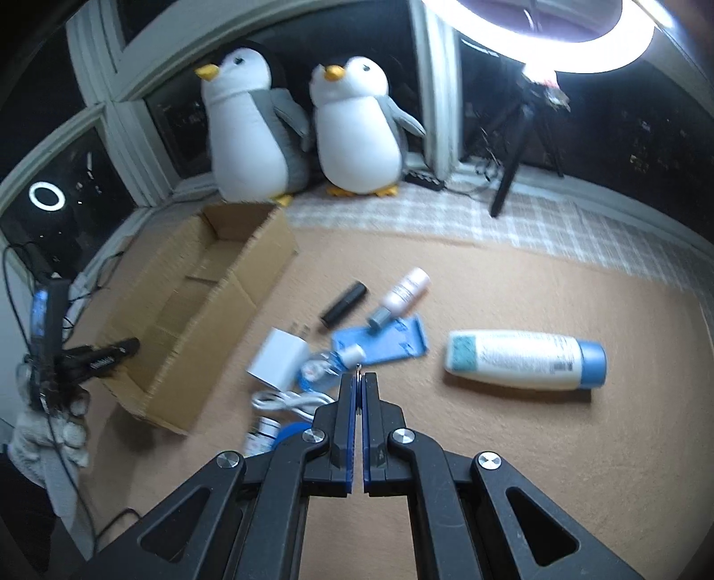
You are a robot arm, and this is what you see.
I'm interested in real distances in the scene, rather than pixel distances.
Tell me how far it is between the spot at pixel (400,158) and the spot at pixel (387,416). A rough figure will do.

352 mm

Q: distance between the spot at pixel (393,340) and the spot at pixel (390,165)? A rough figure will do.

245 mm

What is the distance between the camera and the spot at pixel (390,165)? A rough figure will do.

336 mm

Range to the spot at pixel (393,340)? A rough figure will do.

232 mm

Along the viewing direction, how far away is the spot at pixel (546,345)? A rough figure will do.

178 mm

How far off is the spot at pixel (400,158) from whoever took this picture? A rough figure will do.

338 mm

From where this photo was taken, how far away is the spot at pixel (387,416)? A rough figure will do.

92 mm

